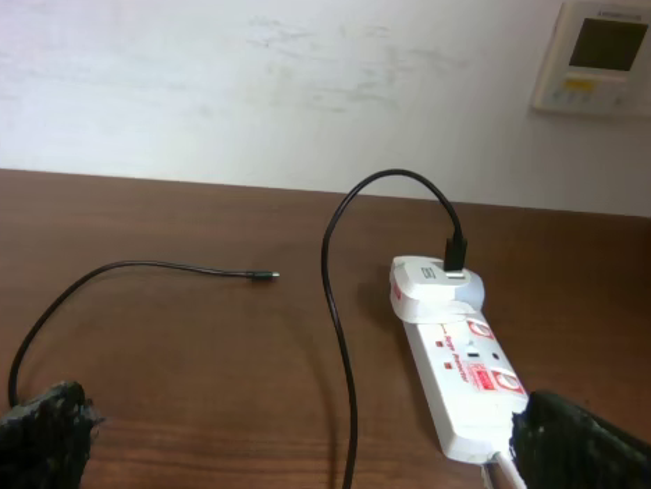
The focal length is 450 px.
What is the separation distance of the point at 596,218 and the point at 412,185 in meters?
0.28

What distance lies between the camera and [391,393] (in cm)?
33.1

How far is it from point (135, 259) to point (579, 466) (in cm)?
43.0

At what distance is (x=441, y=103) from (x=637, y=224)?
346 mm

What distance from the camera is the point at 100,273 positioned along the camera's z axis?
412 mm

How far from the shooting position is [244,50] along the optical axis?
0.54 metres

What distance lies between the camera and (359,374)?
0.34 m

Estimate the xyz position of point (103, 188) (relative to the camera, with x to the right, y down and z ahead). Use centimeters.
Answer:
(-28.6, -7.2, 56.8)

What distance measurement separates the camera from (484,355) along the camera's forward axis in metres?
0.34

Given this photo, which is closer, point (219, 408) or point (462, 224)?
point (219, 408)

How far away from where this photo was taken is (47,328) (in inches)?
13.50

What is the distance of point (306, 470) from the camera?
10.60 inches

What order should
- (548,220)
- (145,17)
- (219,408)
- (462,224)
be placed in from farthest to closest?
(548,220) → (462,224) → (145,17) → (219,408)

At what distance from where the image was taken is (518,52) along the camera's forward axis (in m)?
0.56

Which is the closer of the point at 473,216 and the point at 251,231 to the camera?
the point at 251,231

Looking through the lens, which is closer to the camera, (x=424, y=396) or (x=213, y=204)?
(x=424, y=396)

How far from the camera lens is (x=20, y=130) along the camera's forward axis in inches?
22.12

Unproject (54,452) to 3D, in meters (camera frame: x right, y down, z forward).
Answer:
(-0.050, 0.038, 0.081)

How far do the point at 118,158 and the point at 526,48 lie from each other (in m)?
0.54

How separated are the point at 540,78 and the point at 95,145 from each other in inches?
22.87

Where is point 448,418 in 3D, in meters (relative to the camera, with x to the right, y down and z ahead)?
(0.078, 0.110, 0.289)

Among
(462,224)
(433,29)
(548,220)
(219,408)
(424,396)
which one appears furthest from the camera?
(548,220)

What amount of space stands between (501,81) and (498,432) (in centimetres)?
45.6
